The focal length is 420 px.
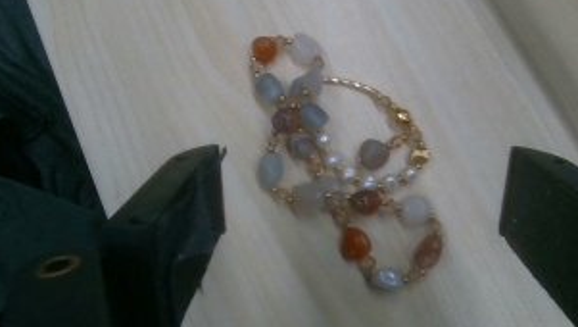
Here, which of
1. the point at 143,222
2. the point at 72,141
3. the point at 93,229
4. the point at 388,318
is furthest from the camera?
the point at 72,141

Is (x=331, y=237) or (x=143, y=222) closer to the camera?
(x=143, y=222)

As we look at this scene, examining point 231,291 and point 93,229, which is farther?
point 93,229

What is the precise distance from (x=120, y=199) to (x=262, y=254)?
0.159 feet

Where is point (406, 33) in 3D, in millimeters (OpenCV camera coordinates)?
(41, -46, 142)

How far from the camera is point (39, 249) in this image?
0.677ft

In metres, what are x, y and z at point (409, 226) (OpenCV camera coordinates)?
(0.039, 0.020, 0.131)

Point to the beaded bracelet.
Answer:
(342,164)

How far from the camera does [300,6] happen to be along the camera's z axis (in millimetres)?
146

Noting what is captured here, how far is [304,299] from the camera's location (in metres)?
0.13

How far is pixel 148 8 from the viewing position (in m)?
0.15

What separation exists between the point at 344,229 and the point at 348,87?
0.05 meters

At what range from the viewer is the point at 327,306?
0.13 m

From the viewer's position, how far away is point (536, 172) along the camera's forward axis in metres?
0.08

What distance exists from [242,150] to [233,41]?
39 millimetres

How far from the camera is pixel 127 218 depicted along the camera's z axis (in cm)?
6.8

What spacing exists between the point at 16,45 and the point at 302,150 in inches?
9.00

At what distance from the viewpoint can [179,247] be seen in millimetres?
73
